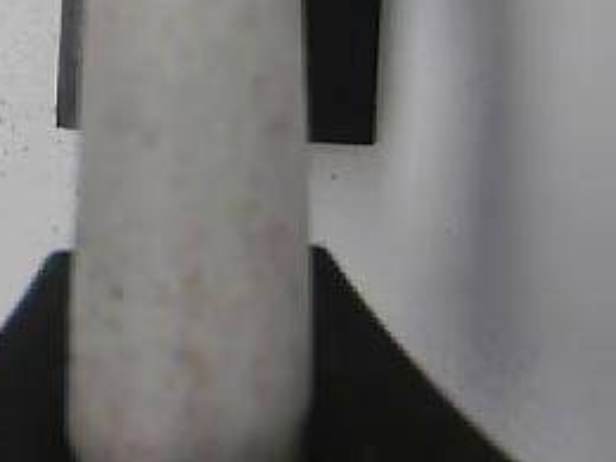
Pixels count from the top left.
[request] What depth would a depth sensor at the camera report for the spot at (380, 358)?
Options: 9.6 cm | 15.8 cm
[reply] 9.6 cm
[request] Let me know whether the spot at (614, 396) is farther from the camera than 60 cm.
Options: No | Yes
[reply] No
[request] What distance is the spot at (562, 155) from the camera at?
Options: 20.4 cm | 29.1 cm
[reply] 29.1 cm
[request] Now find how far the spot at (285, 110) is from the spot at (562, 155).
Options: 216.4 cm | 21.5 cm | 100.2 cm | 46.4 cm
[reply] 21.5 cm
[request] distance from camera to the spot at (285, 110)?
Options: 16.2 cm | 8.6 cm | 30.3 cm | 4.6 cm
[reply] 8.6 cm
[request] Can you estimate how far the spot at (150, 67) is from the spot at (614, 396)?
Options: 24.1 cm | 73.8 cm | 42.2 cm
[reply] 24.1 cm
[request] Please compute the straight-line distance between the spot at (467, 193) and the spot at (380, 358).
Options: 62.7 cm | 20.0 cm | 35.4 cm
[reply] 20.0 cm
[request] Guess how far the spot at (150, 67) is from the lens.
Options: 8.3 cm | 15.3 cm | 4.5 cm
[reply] 8.3 cm
